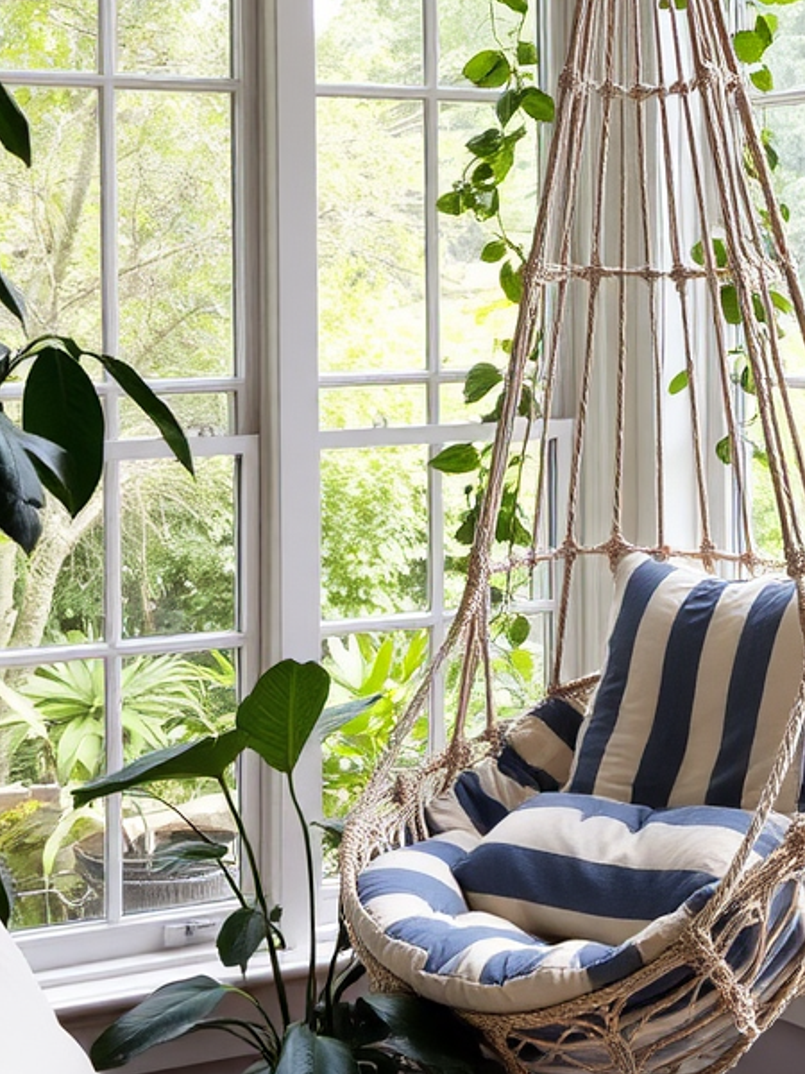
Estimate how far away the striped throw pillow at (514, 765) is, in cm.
318.6
